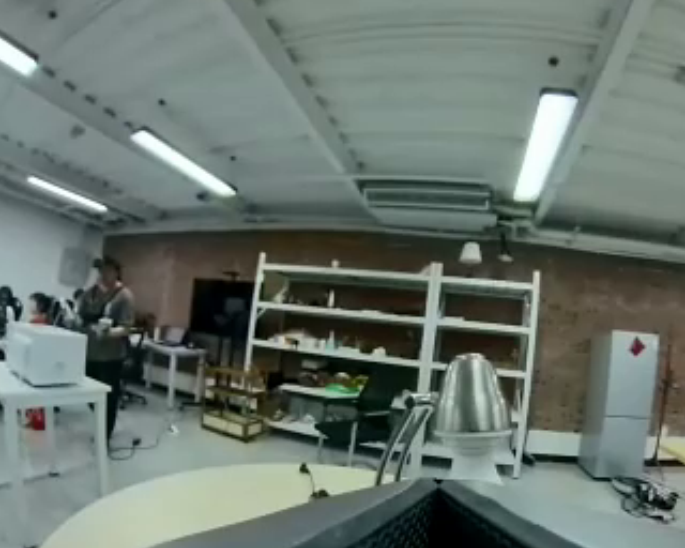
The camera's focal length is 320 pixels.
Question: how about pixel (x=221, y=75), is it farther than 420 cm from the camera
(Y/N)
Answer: N

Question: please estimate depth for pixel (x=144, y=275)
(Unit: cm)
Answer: 527.3 cm

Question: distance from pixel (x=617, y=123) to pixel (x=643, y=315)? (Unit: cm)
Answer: 233.9 cm

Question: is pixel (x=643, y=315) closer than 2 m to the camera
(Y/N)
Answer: N

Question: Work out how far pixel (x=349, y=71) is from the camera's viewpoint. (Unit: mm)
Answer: 2052 mm

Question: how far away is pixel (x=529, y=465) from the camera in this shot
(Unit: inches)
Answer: 98.1 in

